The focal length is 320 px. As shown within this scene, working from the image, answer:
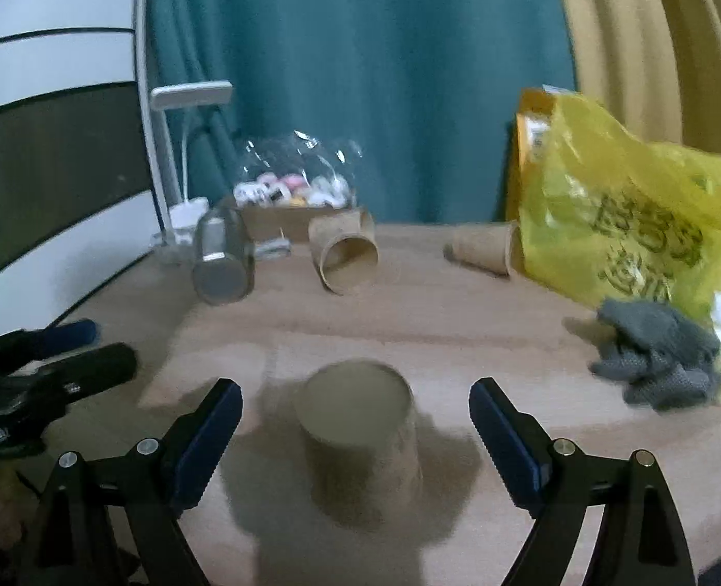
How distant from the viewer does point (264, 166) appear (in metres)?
0.53

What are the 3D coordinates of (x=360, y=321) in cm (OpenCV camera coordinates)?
(0.0, 3.0, 32.6)

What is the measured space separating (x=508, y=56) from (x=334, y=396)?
0.56 metres

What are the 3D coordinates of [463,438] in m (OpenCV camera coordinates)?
(0.071, 0.099, 0.195)

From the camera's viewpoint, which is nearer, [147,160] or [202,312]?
[202,312]

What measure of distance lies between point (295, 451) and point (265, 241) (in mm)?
415

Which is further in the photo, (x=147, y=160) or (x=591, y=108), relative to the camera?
(x=147, y=160)

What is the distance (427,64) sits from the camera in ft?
1.40

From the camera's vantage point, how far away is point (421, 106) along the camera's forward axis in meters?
0.48

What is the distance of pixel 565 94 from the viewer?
28.6 cm

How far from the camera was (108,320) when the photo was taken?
0.35 m

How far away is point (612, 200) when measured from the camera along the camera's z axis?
282 mm

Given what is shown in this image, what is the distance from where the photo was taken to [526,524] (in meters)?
0.13

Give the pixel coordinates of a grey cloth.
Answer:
[655, 358]

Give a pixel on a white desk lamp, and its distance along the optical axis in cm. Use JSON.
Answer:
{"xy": [192, 95], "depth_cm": 41.9}

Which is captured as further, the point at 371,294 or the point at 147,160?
the point at 147,160

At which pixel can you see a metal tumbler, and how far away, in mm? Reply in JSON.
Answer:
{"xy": [221, 265], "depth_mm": 342}

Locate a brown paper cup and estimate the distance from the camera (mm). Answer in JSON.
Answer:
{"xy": [363, 445], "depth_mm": 115}

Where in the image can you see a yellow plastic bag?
(634, 213)

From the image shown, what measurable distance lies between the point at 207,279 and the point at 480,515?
0.35 m

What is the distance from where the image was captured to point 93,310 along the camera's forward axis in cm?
37.5

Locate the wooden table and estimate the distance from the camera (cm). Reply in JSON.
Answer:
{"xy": [464, 316], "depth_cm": 32.2}

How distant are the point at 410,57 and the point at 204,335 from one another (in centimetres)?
53.5
